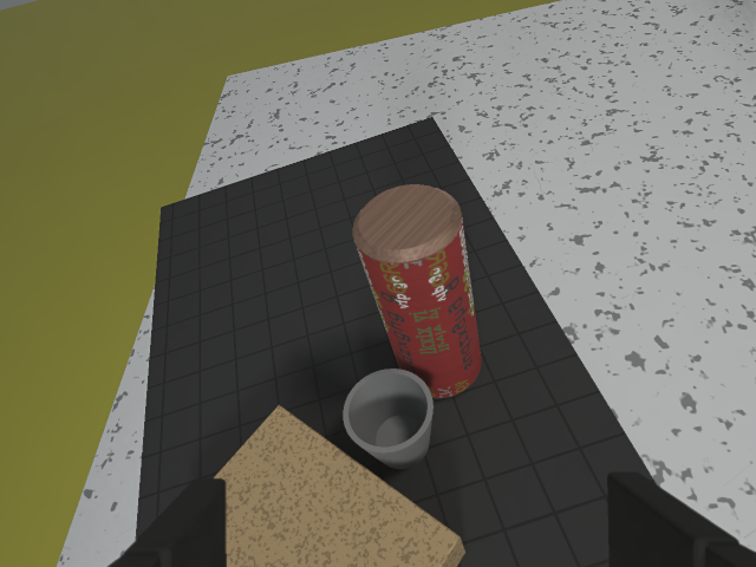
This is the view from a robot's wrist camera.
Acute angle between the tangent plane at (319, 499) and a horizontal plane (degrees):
0
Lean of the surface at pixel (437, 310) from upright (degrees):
0
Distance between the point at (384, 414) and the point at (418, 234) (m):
0.13
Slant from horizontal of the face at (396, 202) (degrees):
0
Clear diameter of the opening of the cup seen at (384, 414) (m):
0.04
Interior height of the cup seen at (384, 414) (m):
0.04
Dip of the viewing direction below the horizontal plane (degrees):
47
